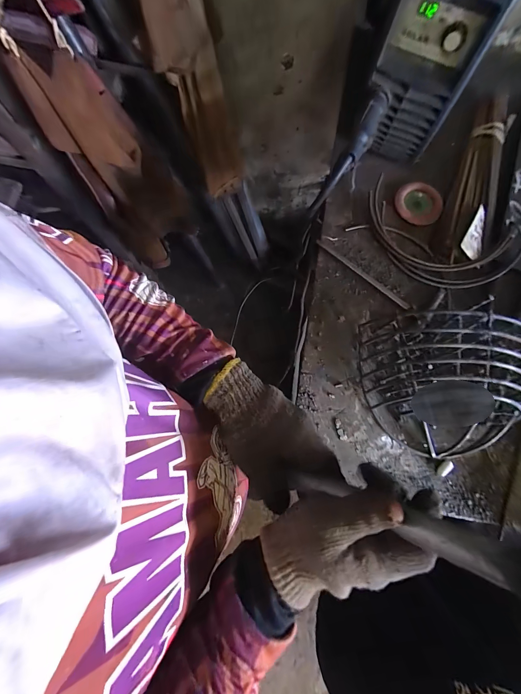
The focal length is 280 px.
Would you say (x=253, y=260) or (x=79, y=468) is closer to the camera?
(x=79, y=468)

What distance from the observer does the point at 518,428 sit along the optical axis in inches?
16.19

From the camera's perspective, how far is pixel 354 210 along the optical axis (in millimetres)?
479

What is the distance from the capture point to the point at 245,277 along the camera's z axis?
134.3 cm

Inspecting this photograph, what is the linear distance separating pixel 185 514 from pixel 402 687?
0.847 meters

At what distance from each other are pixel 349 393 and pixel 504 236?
0.370m

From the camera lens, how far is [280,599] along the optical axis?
0.750 ft

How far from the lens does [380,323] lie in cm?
42.6

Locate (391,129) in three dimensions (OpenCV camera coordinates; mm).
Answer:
(210, -350, 440)

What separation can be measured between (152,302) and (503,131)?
2.156ft

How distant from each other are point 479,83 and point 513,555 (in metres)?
0.788

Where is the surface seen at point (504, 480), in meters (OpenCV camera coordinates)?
(0.343, 0.188, 0.395)

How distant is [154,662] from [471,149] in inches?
30.82

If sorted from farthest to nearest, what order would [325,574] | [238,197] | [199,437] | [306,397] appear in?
[238,197], [306,397], [199,437], [325,574]

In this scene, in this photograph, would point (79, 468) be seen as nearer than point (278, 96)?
Yes

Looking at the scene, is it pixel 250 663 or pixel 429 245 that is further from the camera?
pixel 429 245

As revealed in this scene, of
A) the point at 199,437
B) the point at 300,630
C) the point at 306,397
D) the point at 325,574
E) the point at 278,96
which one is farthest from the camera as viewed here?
the point at 300,630

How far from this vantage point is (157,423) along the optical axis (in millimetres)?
250

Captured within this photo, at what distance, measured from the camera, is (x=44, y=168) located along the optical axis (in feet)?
2.068

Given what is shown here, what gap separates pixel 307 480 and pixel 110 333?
22.6 cm

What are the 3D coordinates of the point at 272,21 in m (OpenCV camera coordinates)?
(0.029, -0.757, 0.639)

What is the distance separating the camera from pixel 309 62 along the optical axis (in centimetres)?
69.9

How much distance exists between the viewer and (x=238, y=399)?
29.0cm
